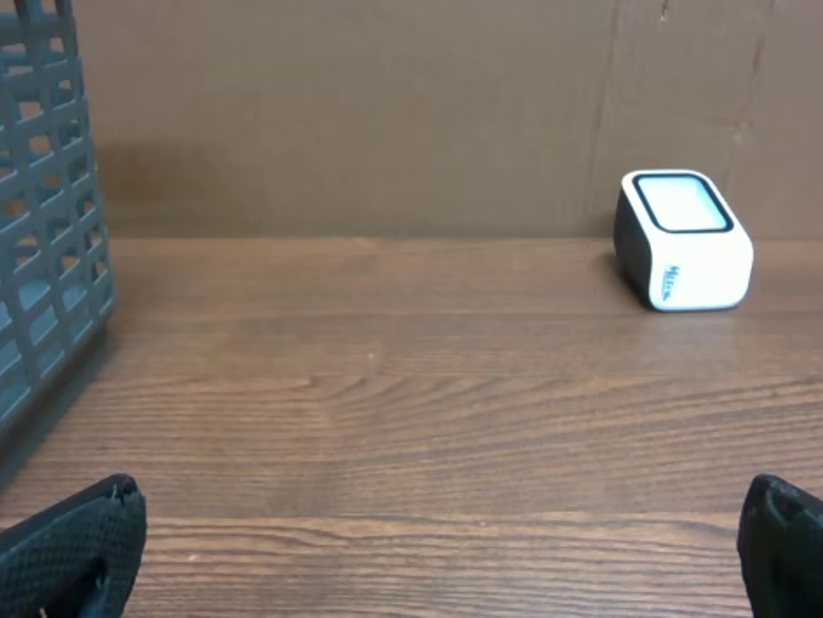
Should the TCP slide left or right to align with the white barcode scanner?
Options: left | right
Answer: right
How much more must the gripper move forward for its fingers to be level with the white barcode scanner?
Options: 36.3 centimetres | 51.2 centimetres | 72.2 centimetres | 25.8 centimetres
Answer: 36.3 centimetres
